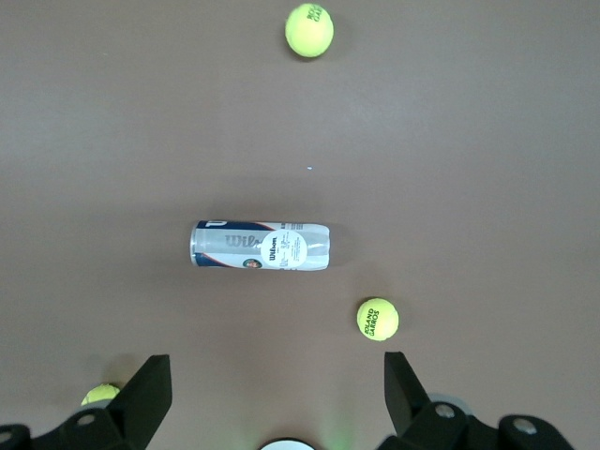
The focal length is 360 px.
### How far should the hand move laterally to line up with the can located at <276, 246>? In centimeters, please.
2.5 cm left

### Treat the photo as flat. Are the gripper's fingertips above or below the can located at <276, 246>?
below

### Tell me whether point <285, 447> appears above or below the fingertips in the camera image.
below

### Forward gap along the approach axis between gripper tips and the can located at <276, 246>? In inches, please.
about 15.1 in

